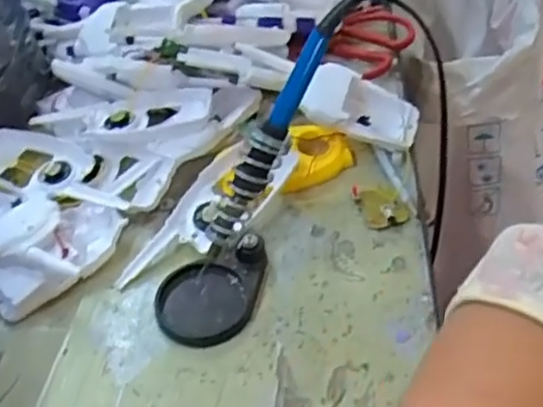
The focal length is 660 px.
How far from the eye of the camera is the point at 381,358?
43.1 cm

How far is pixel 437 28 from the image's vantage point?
3.495 feet

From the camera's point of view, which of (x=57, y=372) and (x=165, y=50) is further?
(x=165, y=50)

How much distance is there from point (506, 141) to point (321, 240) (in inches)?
18.58

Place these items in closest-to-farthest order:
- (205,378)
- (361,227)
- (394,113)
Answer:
(205,378) → (361,227) → (394,113)

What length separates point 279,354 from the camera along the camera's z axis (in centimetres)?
43.9

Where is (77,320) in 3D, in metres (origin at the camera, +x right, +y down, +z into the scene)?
(-0.136, 0.081, 0.467)

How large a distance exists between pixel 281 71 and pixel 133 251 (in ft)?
0.651

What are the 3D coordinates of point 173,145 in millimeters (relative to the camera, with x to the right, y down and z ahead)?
(-82, -49, 554)

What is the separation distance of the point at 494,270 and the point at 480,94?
0.527m

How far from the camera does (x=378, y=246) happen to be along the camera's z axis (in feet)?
1.631

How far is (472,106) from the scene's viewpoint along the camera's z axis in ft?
2.572

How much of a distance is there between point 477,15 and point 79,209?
2.534ft

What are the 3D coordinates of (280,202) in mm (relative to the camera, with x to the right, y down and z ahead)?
(7, -1, 536)

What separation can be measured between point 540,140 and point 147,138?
731 mm

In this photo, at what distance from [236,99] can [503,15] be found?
0.584 m

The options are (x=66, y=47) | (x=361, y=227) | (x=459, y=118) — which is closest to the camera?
(x=361, y=227)

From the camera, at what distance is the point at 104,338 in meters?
0.454

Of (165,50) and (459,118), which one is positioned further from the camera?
(459,118)

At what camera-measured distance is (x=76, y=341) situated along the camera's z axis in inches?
17.83

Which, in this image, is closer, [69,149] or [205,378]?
[205,378]

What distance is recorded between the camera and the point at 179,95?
0.588 metres

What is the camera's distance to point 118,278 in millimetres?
493
